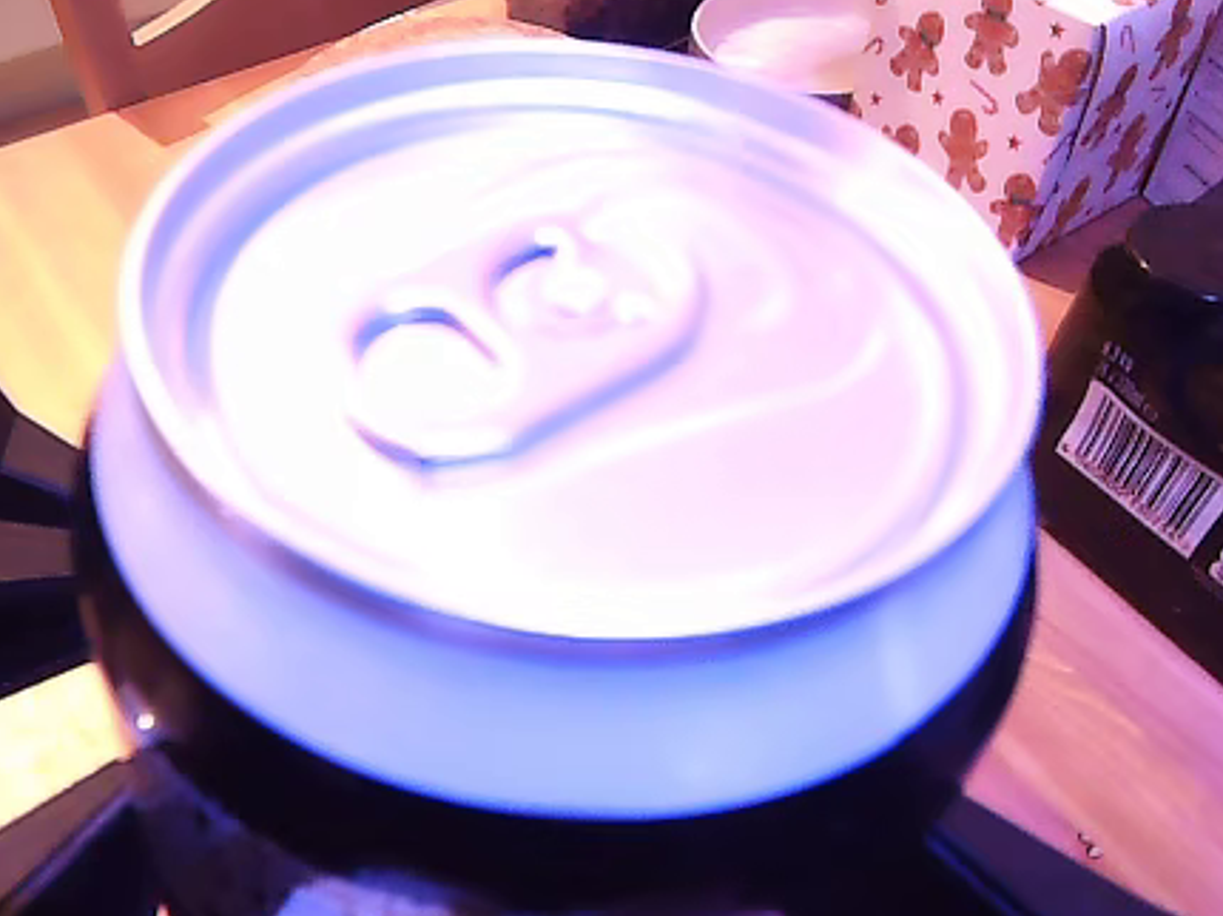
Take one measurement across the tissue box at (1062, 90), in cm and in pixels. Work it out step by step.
Physical size ≈ 13.8 cm
Opposite edges: (868, 43), (1169, 116)
Size in pixels = √((1169 − 868)² + (116 − 43)²) = 310 px
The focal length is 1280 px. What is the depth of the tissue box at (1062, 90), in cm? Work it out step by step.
Distance from the camera = focal length × physical size / size in pixels = 1280 × 13.8 / 310 = 57.0 cm
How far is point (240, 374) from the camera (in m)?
0.08
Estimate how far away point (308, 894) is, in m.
0.08
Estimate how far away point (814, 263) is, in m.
0.09
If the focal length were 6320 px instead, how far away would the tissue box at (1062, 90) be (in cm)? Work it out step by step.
Distance from the camera = focal length × physical size / size in pixels = 6320 × 13.8 / 310 = 281.3 cm
